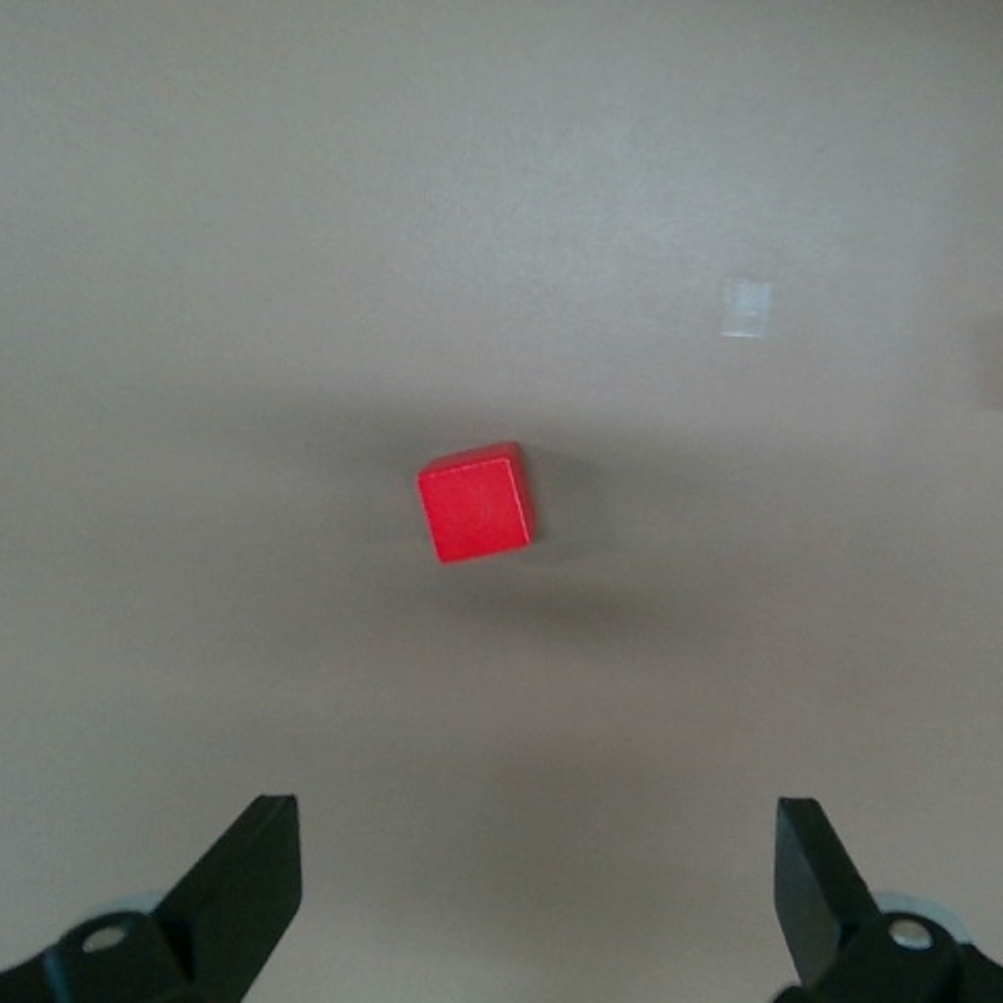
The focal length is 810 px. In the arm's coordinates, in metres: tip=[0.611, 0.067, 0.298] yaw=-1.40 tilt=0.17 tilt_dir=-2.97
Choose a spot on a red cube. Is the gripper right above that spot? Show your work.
Red cube: pixel (477, 504)
Where the gripper would land: (572, 483)
Gap right in the picture ≈ -0.046 m
Gap up in the picture ≈ 0.002 m
Picture right, in the arm's axes = (cos(yaw), sin(yaw)) = (cos(-1.40), sin(-1.40)) = (0.170, -0.985)
Picture up, in the arm's axes = (-sin(yaw), cos(yaw)) = (0.985, 0.170)
Move = gap right · picture right + gap up · picture up = -0.046 · (0.170, -0.985) + 0.002 · (0.985, 0.170) = (-0.006, 0.046) m
Goal = tip + move = (0.611, 0.067) + (-0.006, 0.046) = (0.605, 0.113) m
Distance to move = √((-0.006)² + 0.046²) = 0.046 m
Lined up (within 0.02 m)? 0.046 ≥ 0.02, so no
